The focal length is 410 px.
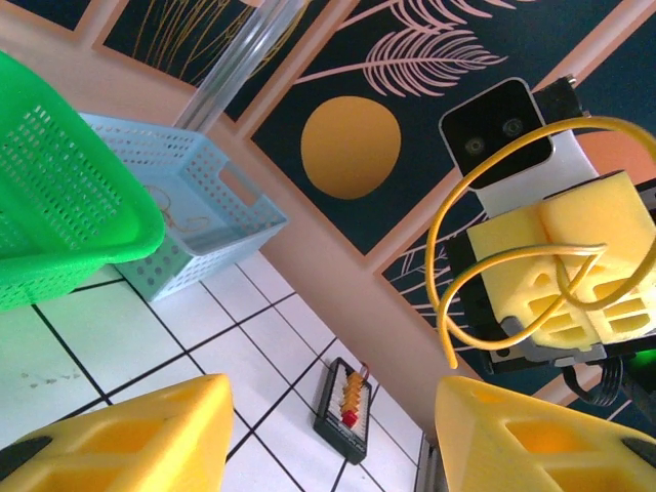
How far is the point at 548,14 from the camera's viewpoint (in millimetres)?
588

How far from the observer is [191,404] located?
7.5cm

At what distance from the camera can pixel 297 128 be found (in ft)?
2.389

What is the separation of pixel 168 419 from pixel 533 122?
18.9cm

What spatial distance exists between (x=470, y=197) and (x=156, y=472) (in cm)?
65.5

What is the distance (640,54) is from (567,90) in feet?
1.764

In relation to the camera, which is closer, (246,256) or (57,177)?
(57,177)

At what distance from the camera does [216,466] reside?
3.29 inches

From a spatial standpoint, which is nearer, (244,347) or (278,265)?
(244,347)

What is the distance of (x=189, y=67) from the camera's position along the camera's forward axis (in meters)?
0.679

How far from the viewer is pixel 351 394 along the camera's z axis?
0.519 metres

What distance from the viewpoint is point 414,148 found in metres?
0.669

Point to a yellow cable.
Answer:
(441,309)

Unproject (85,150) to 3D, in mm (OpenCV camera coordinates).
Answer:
(-221, -90, 369)

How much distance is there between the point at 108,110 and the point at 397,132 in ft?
1.509

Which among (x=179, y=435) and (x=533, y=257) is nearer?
(x=179, y=435)

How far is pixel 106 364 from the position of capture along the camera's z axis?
1.079ft

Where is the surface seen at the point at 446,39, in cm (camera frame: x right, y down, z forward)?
(19.0, -33.0, 63.5)
